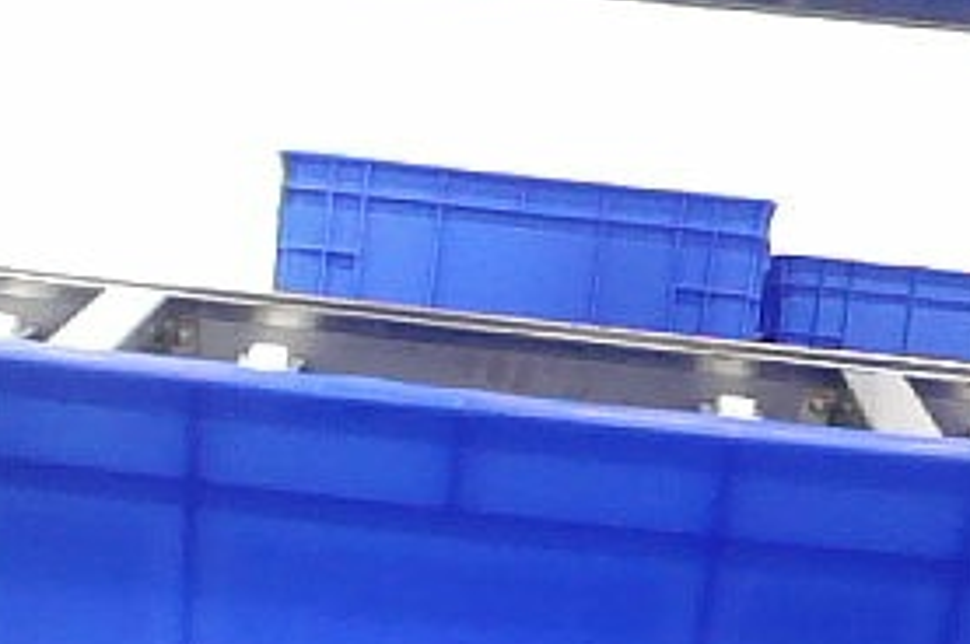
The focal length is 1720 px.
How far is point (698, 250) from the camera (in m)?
1.499
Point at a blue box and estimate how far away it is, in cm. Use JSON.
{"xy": [383, 232], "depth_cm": 150.5}
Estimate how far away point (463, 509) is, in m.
0.453
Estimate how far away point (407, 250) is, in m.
1.506
